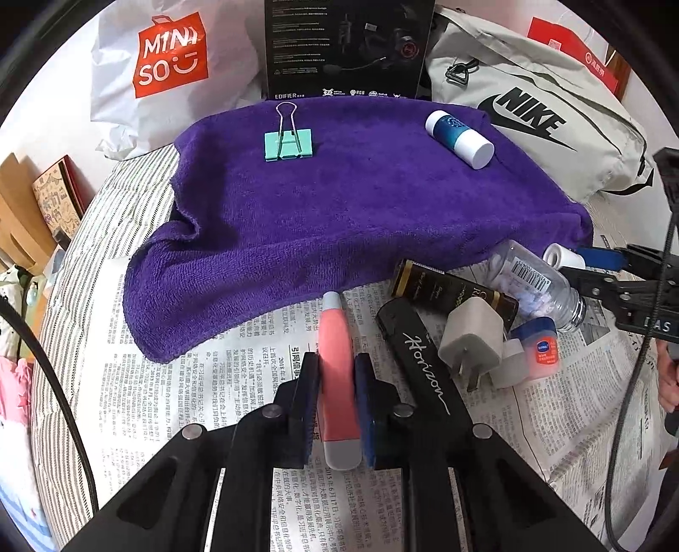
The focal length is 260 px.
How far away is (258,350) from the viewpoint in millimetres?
127

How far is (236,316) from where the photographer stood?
0.129 meters

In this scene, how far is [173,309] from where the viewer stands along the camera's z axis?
10.8cm

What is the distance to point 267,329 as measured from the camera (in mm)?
133

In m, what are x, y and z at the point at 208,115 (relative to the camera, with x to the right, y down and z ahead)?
(-0.149, -0.211, 0.225)

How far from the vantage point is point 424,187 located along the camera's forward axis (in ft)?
0.626

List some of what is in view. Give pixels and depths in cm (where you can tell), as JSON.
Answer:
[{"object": "Miniso bag", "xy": [169, 59]}, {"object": "newspaper", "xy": [169, 403], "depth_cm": 10.8}, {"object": "purple towel", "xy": [339, 204], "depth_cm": 17.4}, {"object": "green binder clip", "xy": [288, 144], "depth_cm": 19.4}, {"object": "blue-and-white bottle", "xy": [460, 138], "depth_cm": 20.0}]

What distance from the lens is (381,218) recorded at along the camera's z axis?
0.555 ft

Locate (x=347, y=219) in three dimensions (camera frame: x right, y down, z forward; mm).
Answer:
(8, -49, 167)

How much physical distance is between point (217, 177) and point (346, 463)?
213 millimetres

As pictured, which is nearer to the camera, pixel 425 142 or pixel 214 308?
pixel 214 308

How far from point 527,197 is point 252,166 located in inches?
10.70

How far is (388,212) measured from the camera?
6.79 inches

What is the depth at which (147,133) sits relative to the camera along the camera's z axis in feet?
0.665

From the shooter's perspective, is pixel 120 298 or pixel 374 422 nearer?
pixel 374 422

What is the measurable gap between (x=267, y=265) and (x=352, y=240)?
0.041 m

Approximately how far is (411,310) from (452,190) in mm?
128

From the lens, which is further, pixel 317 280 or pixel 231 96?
pixel 231 96
